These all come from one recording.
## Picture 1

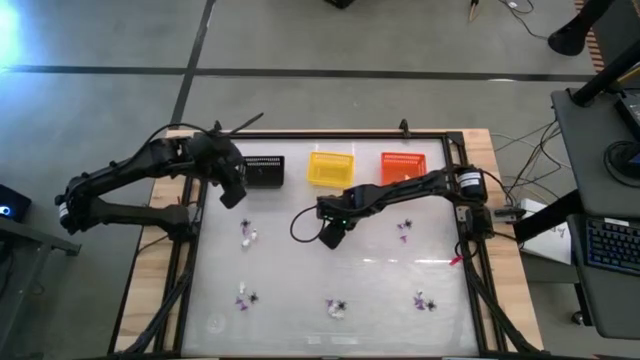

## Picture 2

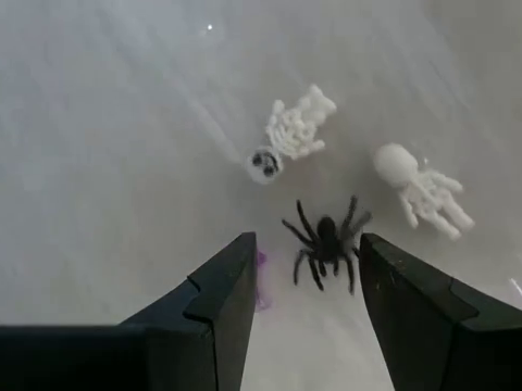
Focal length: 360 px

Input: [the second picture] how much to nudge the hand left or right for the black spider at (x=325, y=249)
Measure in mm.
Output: 4 to the right
